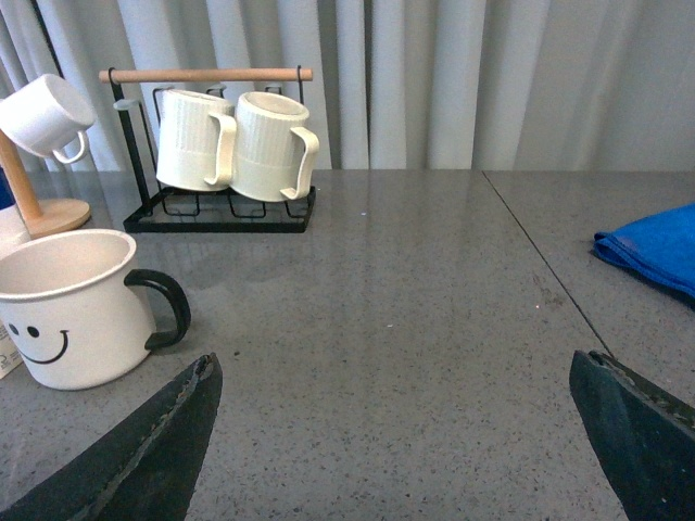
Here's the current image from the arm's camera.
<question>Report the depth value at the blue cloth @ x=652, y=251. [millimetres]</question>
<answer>434 mm</answer>
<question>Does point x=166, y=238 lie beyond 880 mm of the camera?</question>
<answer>no</answer>
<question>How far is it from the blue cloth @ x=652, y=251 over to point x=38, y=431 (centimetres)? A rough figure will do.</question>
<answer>55 cm</answer>
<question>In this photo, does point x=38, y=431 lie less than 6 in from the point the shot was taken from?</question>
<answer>no</answer>
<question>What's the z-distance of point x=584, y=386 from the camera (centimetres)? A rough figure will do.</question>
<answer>9 cm</answer>
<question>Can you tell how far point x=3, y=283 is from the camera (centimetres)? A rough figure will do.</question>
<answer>29 cm</answer>
